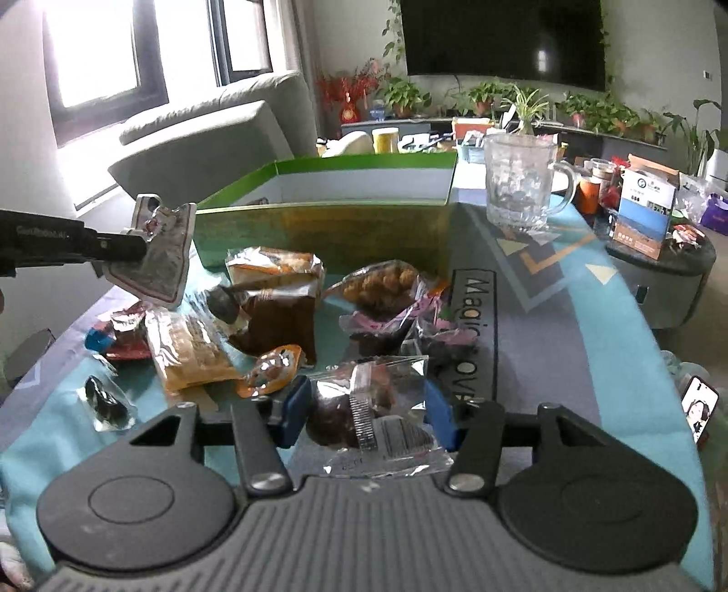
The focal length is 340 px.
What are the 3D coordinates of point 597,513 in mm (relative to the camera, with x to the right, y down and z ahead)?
(39, 36, 39)

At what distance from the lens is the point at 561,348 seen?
0.654 ft

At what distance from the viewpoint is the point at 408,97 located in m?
2.057

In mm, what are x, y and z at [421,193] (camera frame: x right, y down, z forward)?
(71, -149, 435)

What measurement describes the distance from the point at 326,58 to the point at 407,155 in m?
2.468

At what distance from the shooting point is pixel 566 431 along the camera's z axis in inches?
3.04

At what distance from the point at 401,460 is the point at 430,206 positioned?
0.185 meters

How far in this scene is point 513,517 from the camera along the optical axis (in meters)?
0.043

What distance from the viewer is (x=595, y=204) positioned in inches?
30.73

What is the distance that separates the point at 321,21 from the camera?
75.90 inches

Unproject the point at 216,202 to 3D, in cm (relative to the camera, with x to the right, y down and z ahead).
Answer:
(-18.1, -12.0, 36.1)

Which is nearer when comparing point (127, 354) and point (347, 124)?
point (127, 354)

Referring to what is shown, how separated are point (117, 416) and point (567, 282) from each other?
1.212 ft

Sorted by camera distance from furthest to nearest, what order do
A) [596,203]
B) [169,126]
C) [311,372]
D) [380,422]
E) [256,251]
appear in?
[596,203] → [169,126] → [256,251] → [311,372] → [380,422]

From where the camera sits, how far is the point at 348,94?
217.9cm

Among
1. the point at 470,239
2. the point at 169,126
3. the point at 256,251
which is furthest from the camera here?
the point at 169,126

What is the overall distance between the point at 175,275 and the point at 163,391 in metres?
0.086

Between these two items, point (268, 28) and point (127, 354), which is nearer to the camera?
point (127, 354)

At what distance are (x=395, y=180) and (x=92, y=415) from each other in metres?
0.433

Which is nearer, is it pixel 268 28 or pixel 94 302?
pixel 94 302

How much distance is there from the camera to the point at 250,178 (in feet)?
1.368

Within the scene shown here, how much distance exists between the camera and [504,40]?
1745 mm

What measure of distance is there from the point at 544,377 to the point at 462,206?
0.285 meters
